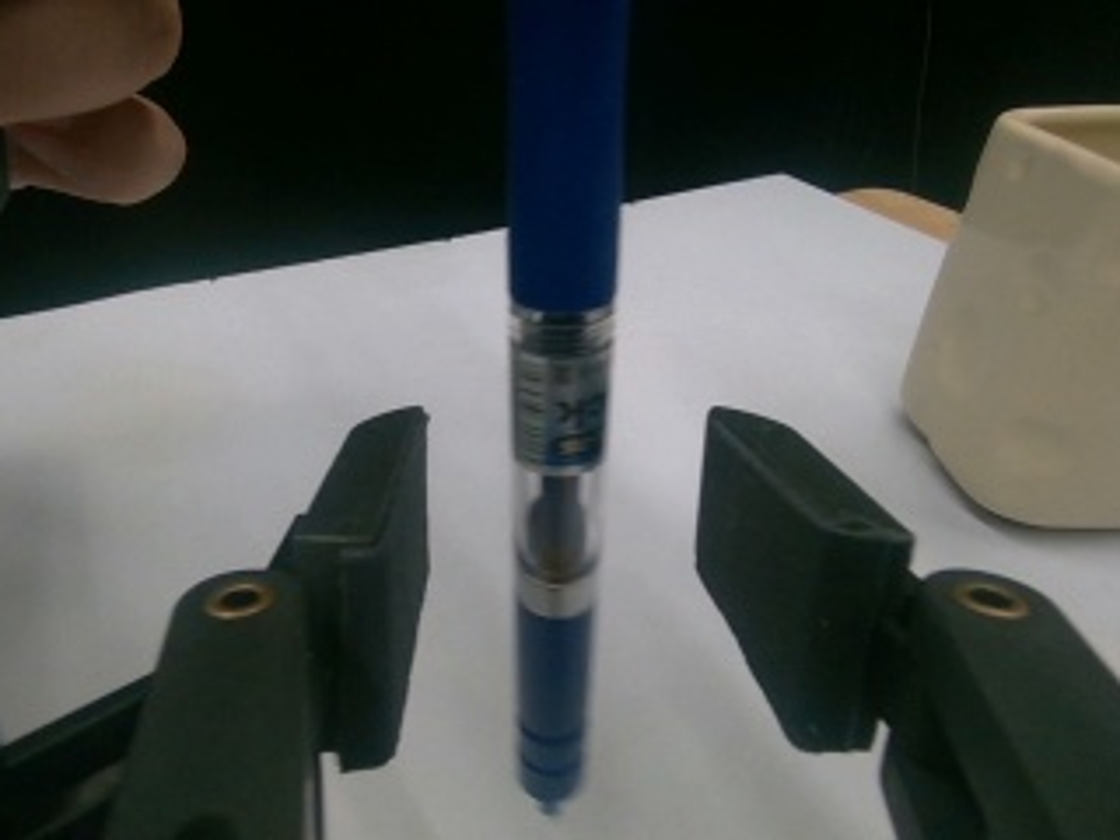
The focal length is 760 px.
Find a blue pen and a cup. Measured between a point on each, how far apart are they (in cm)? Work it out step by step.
Blue pen: pixel (565, 264), depth ≈ 6.3 cm
Cup: pixel (1079, 316), depth ≈ 19.5 cm
Offset across the image ≈ 14.8 cm
Depth offset = 19.5 − 6.3 = 13.2 cm
Distance = √(offset across the image² + depth offset²) = √(14.8² + 13.2²) = 19.8 cm
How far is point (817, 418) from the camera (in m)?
0.29
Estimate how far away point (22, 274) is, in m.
0.95
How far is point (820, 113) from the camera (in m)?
1.33
